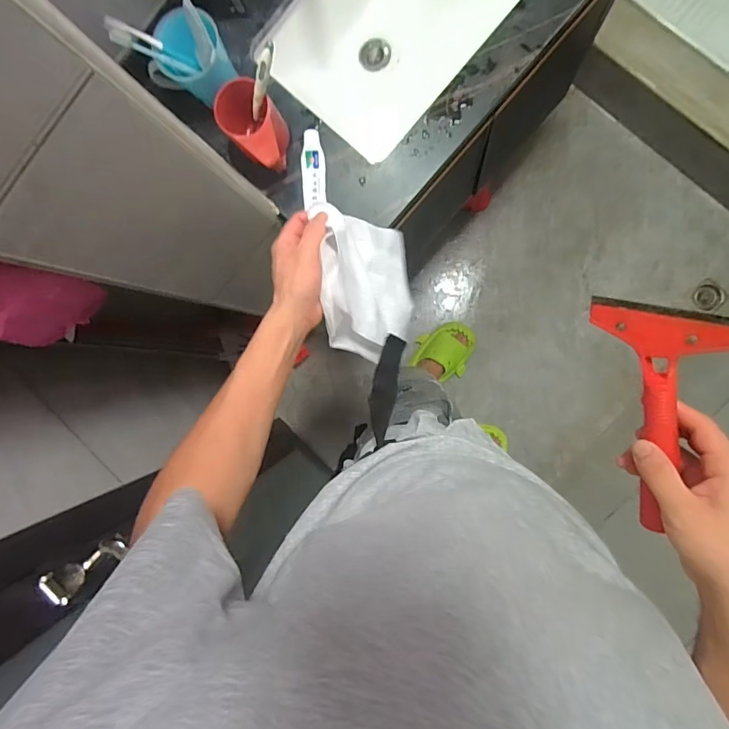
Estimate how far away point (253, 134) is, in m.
0.62
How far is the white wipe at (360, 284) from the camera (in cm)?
54.1
